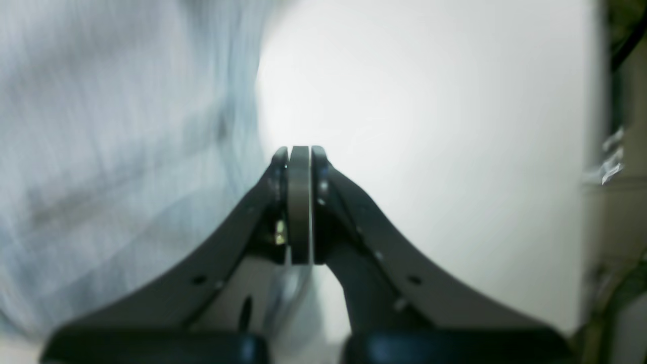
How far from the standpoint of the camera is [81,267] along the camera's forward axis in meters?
0.147

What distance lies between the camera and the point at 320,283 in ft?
0.619

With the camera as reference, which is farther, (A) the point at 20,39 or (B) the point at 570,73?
(B) the point at 570,73

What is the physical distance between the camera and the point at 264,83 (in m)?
0.178

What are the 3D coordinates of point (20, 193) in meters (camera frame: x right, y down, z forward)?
(-0.155, 0.006, 0.139)

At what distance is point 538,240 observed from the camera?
0.847ft

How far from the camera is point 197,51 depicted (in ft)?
0.541

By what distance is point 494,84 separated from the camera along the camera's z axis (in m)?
0.237

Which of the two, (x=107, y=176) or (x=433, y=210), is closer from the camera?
(x=107, y=176)

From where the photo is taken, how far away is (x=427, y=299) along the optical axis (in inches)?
2.08

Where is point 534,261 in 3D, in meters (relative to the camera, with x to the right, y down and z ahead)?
(0.196, 0.074, 0.256)

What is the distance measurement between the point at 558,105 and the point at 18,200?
411mm

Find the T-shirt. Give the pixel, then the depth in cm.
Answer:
[111,151], 15.2 cm

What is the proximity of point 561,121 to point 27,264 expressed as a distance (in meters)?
0.415

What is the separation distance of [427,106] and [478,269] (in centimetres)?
14.3

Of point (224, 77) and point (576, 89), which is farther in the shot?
point (576, 89)

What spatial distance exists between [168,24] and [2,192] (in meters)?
0.123

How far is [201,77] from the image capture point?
0.546ft
